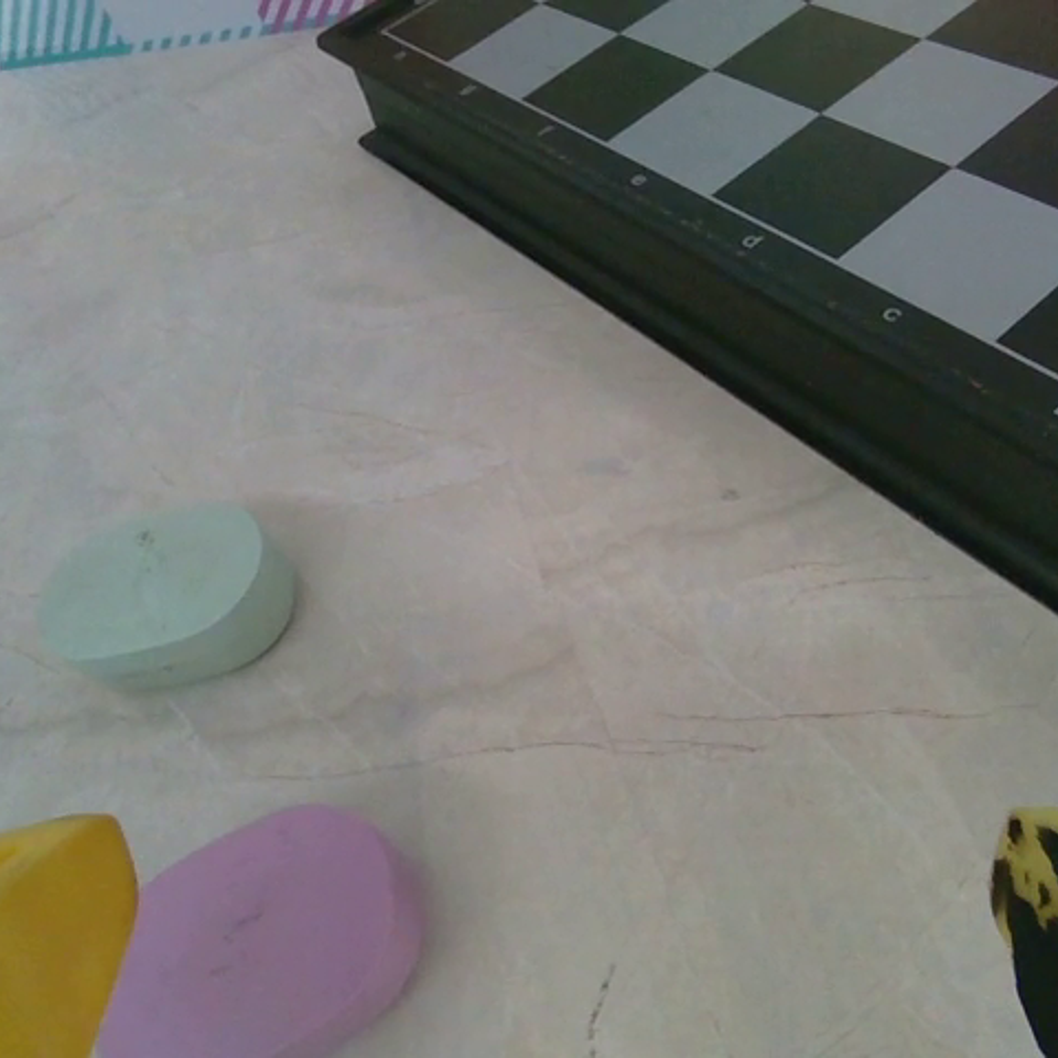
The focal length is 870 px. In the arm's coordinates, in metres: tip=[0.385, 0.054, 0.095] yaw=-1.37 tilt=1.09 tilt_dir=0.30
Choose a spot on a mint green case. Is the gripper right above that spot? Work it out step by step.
Mint green case: pixel (166, 596)
Where the gripper would land: (644, 982)
Error right in the picture: about -0.103 m
Error up in the picture: about 0.079 m
Picture right, in the arm's axes = (cos(yaw), sin(yaw)) = (cos(-1.37), sin(-1.37)) = (0.199, -0.980)
Picture up, in the arm's axes = (-sin(yaw), cos(yaw)) = (0.980, 0.199)
Move = error right * picture right + error up * picture up = -0.103 * (0.199, -0.980) + 0.079 * (0.980, 0.199) = (0.057, 0.117) m
New position = tip + move = (0.385, 0.054) + (0.057, 0.117) = (0.442, 0.171) m
Length of the move = sqrt(0.057^2 + 0.117^2) = 0.130 m
Lined up (within 0.02 m)? 0.130 >= 0.02, so no
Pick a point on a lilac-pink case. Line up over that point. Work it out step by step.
Lilac-pink case: pixel (267, 931)
Where the gripper would land: (644, 982)
Error right in the picture: about -0.064 m
Error up in the picture: about 0.006 m
Picture right, in the arm's axes = (cos(yaw), sin(yaw)) = (cos(-1.37), sin(-1.37)) = (0.199, -0.980)
Picture up, in the arm's axes = (-sin(yaw), cos(yaw)) = (0.980, 0.199)
Move = error right * picture right + error up * picture up = -0.064 * (0.199, -0.980) + 0.006 * (0.980, 0.199) = (-0.007, 0.064) m
New position = tip + move = (0.385, 0.054) + (-0.007, 0.064) = (0.378, 0.118) m
Length of the move = sqrt((-0.007)^2 + 0.064^2) = 0.064 m
Lined up to begin with (within 0.02 m)? 0.064 >= 0.02, so no
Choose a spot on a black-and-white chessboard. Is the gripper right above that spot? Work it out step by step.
Black-and-white chessboard: pixel (889, 199)
Where the gripper would land: (644, 982)
Error right in the picture: about 0.072 m
Error up in the picture: about 0.154 m
Picture right, in the arm's axes = (cos(yaw), sin(yaw)) = (cos(-1.37), sin(-1.37)) = (0.199, -0.980)
Picture up, in the arm's axes = (-sin(yaw), cos(yaw)) = (0.980, 0.199)
Move = error right * picture right + error up * picture up = 0.072 * (0.199, -0.980) + 0.154 * (0.980, 0.199) = (0.165, -0.040) m
New position = tip + move = (0.385, 0.054) + (0.165, -0.040) = (0.550, 0.014) m
Length of the move = sqrt(0.165^2 + (-0.040)^2) = 0.170 m
Lined up (within 0.02 m)? 0.170 >= 0.02, so no
